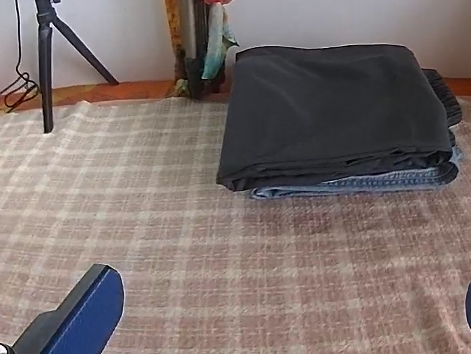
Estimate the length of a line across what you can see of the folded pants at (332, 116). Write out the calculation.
Actual size ≈ 24.7 cm
Endpoints: (227, 119), (458, 114)
Size in the image = √((458 - 227)² + (119 - 114)²) = 231 px
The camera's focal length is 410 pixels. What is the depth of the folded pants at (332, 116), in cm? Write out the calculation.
Distance = focal length · actual size / size in the image = 410 · 24.7 / 231 = 43.8 cm
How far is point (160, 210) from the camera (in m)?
0.406
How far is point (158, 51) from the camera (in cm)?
64.9
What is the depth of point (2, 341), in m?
0.255
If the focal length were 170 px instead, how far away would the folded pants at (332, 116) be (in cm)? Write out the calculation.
Distance = focal length · actual size / size in the image = 170 · 24.7 / 231 = 18.2 cm
